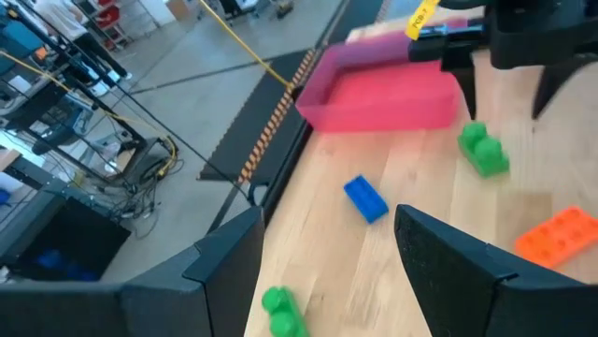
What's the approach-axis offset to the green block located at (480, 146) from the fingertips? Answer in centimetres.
24.0 cm or so.

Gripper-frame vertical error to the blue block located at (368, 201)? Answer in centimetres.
The TCP, moving up or down in the end effector's frame to center on the blue block located at (368, 201), needs to go 11.5 cm down.

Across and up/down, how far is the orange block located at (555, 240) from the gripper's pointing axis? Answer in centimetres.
Move 22.0 cm to the right and 9.6 cm down.

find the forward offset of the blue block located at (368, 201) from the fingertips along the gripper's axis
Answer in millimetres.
Around 258 mm to go.

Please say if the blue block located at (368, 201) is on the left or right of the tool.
For the blue block located at (368, 201), it's right.

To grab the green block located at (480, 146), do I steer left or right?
Right.

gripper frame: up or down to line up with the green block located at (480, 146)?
To aim directly at the green block located at (480, 146), the end effector must shift, in its own frame, down.

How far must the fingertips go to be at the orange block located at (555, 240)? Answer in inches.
My estimate: 10.9 in.

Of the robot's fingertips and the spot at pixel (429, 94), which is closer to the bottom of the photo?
The robot's fingertips are closer to the bottom edge than the spot at pixel (429, 94).

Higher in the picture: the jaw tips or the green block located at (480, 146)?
In the picture, the green block located at (480, 146) appears higher than the jaw tips.

